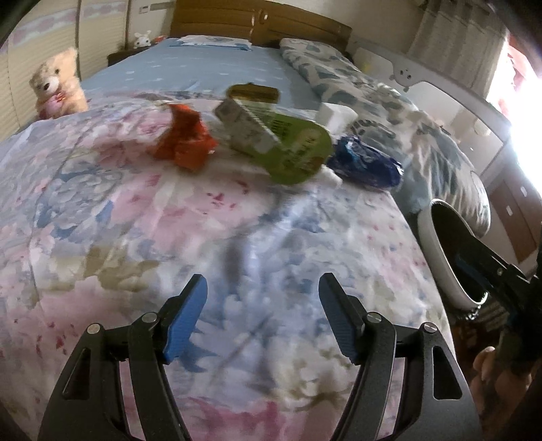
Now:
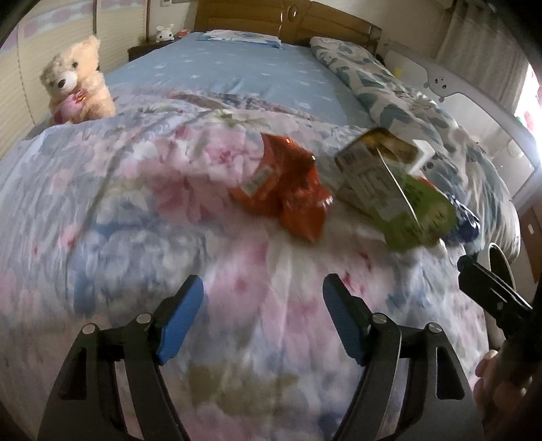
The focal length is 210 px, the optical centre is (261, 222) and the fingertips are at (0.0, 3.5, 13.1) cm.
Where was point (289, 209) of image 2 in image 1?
[178, 150]
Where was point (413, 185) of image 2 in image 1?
[281, 120]
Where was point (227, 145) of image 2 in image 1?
[156, 122]
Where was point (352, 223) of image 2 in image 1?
[238, 163]
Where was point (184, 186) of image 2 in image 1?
[120, 148]
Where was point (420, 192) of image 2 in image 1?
[288, 124]
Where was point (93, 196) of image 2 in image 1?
[62, 160]
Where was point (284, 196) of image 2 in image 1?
[177, 143]
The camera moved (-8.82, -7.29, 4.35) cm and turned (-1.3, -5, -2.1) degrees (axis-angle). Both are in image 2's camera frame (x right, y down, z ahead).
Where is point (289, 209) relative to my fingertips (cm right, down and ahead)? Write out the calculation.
In image 1: (178, 150)
Lens distortion: too large to triangulate
Depth by eye ≈ 16.1 cm
Right of the camera = (x - centre x) × depth / focal length = (289 - 261) × 16.1 / 210 = 2.1 cm
Down from the camera = (y - centre y) × depth / focal length = (209 - 222) × 16.1 / 210 = -1.0 cm
From the fingertips = (right, down, depth) - fingertips = (2.1, -1.0, 16.1) - (0.0, 3.5, 13.1) = (2.1, -4.5, 3.0) cm
Would closing now pinch that exact spot? no
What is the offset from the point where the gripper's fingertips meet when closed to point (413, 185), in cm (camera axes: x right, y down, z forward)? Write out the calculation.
In image 1: (281, 120)
Lens distortion: too large to triangulate
Depth by eye ≈ 14.0 cm
Right of the camera ≈ 12.8 cm
Down from the camera ≈ -3.1 cm
From the fingertips = (right, down, depth) - fingertips = (12.8, -3.1, 14.0) - (0.0, 3.5, 13.1) = (12.8, -6.6, 0.9) cm
Would closing now pinch that exact spot? no
